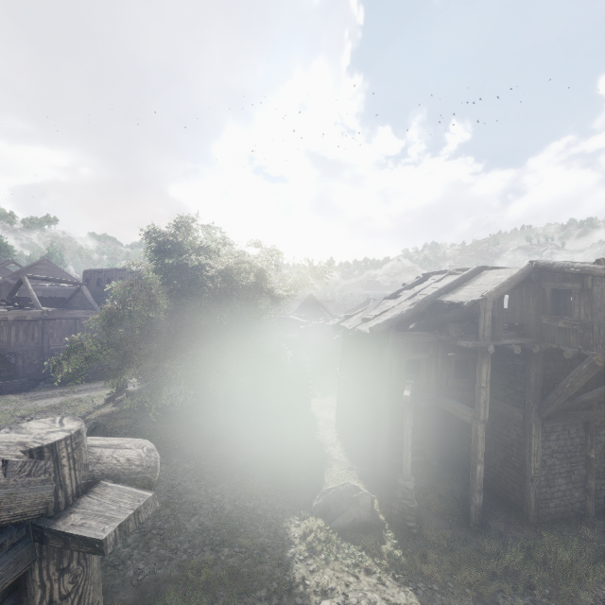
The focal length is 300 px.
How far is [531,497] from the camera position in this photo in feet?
37.1

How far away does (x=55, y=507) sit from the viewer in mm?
2094

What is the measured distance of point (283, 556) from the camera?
905cm

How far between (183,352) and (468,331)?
12215mm

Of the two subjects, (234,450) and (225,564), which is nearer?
(225,564)

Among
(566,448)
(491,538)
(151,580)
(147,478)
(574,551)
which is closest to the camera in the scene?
(147,478)

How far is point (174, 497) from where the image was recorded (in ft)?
36.7

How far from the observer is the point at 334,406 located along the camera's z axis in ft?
79.9

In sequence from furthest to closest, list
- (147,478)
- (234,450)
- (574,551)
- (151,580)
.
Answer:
(234,450)
(574,551)
(151,580)
(147,478)

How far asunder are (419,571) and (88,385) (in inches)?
1003

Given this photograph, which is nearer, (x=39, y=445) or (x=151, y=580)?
(x=39, y=445)

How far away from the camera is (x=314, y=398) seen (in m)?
25.5

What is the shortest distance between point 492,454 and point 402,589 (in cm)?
731

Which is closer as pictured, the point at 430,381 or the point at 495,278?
the point at 495,278

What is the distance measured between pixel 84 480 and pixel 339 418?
16.4 meters

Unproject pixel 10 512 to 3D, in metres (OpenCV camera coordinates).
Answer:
(-1.79, 1.29, 1.86)

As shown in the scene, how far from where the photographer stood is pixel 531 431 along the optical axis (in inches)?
447

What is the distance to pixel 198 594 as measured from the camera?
733 cm

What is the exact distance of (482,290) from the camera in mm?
11656

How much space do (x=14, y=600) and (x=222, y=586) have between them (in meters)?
8.16

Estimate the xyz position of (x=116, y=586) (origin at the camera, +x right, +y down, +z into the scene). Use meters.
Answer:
(-4.76, 7.28, 7.75)

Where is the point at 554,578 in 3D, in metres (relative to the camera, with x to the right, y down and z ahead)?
(7.57, 8.28, 9.09)

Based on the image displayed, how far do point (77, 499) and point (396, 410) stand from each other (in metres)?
15.3
